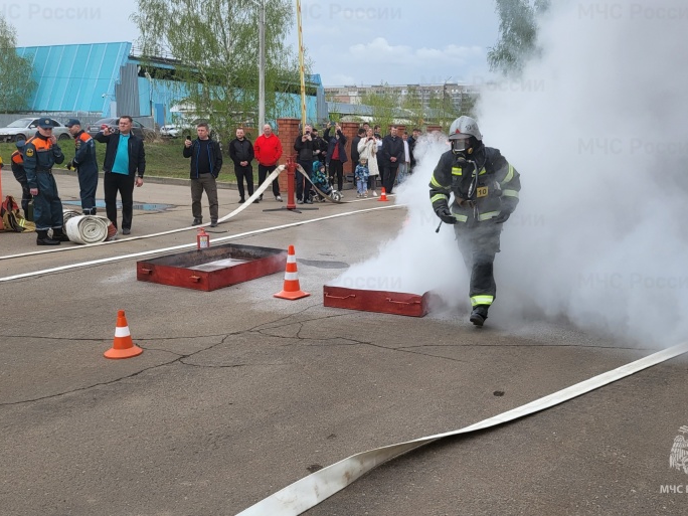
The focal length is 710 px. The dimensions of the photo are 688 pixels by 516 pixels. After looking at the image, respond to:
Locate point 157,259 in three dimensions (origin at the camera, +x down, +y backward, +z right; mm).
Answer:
(13, -9153, -2384)

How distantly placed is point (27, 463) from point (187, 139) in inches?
389

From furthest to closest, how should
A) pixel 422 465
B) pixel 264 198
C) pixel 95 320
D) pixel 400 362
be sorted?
pixel 264 198
pixel 95 320
pixel 400 362
pixel 422 465

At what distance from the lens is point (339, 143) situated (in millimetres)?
20748

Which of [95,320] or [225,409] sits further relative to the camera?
[95,320]

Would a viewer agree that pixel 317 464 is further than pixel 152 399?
No

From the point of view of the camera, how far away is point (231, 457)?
400 centimetres

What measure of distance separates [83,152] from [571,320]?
8717 mm

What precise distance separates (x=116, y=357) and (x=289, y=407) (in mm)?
1849

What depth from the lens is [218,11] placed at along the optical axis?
1418 inches

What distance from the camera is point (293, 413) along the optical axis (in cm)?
461

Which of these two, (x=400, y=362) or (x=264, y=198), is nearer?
(x=400, y=362)

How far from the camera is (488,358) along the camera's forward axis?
572 centimetres

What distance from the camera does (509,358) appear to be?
5.71 meters

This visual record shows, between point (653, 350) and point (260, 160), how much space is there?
45.5 ft

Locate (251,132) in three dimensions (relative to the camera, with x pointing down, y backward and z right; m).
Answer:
(-6.22, -35.25, -4.54)

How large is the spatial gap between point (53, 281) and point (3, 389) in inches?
156

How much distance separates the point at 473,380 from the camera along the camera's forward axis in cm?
519

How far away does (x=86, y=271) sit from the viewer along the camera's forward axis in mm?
9489

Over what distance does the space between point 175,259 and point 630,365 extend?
19.3ft

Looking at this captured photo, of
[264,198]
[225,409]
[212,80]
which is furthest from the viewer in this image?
[212,80]

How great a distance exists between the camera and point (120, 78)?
5378 centimetres

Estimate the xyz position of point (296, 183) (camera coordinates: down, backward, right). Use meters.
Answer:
(-1.99, -19.05, -1.28)
